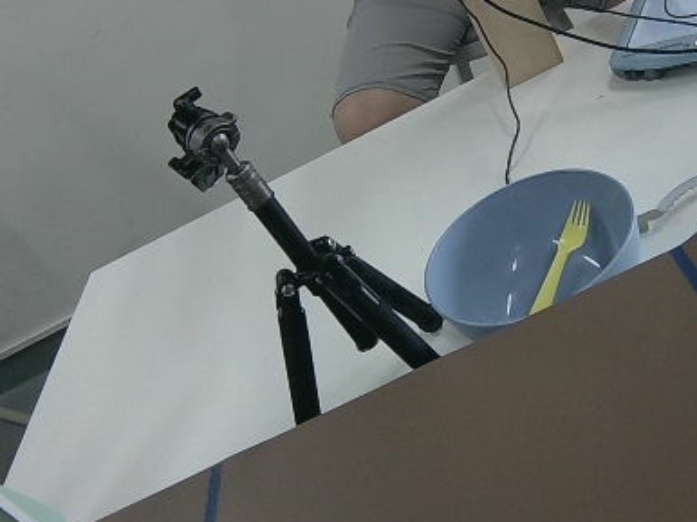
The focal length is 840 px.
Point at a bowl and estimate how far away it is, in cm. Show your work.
Position in the image: (488, 262)
Edge pixels: (428, 294), (628, 197)
Apparent size = √((628 - 428)² + (294 - 197)²) = 222 px
Real size ≈ 19.3 cm
Depth = focal length · real size / apparent size = 840 · 19.3 / 222 = 73.0 cm
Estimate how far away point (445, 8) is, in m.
1.454
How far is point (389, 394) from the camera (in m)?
0.639
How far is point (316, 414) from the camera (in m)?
0.720
